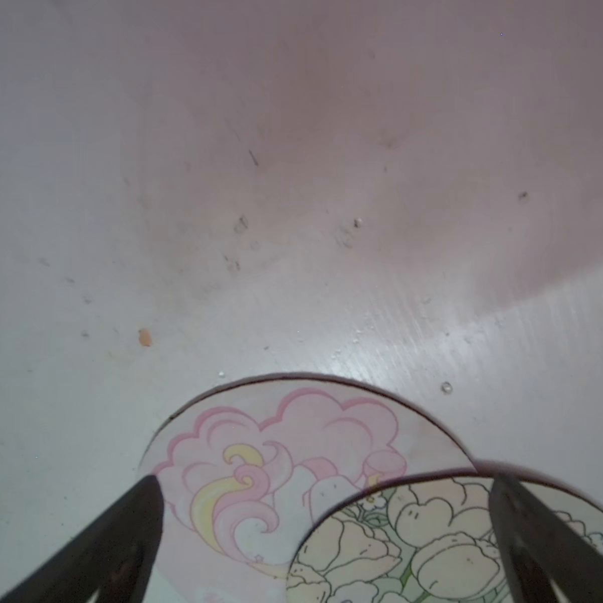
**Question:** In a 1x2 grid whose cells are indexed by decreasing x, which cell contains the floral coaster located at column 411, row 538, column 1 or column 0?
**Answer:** Column 0

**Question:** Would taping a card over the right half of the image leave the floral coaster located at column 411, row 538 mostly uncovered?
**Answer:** No

